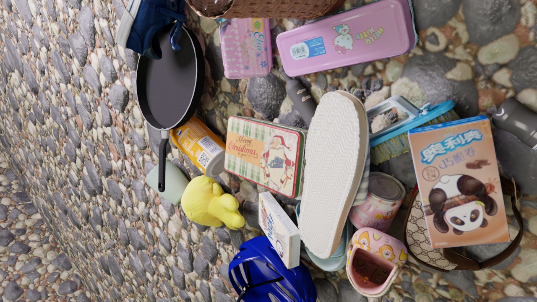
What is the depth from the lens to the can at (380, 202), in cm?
59.2
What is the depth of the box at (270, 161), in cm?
69.4
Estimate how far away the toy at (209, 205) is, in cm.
89.4
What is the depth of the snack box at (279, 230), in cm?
76.3
